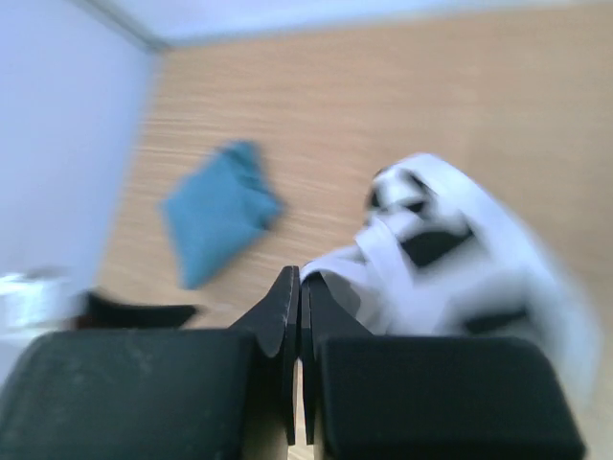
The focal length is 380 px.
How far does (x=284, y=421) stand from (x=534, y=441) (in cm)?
4.8

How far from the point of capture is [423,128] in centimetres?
46.3

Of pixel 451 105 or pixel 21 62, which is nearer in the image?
pixel 451 105

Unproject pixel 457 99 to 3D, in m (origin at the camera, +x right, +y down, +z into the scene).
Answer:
(0.181, -0.158, 0.450)

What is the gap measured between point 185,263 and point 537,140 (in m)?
0.497

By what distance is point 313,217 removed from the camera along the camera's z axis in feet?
1.692

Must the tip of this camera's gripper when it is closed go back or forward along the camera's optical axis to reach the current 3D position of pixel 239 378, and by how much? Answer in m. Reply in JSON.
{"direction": "back", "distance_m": 0.113}

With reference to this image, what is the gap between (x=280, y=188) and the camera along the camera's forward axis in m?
0.556

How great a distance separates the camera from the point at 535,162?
392 mm

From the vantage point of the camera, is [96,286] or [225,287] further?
[96,286]

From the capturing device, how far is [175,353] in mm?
33

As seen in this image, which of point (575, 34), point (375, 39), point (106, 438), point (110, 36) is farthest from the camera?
point (110, 36)

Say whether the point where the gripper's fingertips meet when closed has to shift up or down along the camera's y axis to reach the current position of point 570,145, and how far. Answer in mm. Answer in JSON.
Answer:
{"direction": "up", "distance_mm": 104}

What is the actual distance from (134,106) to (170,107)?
0.090 m

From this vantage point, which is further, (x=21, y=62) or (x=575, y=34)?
(x=21, y=62)

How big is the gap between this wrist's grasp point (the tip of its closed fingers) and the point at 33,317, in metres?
0.259

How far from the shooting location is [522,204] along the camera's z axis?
0.390 metres

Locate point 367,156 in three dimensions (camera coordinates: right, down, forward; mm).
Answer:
(78, -96, 495)

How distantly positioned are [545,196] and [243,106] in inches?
18.38

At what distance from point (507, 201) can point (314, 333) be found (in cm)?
38.5

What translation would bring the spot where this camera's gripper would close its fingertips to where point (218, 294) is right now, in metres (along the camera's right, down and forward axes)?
(-0.133, 0.081, 0.421)

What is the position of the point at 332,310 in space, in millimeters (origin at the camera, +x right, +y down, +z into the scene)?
(6, 21, 96)

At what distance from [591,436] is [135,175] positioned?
0.783m

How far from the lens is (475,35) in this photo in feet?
1.497

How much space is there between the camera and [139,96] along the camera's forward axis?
77.3 centimetres

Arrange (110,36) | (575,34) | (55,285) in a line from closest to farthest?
(55,285) → (575,34) → (110,36)

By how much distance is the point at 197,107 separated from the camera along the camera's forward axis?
696 millimetres
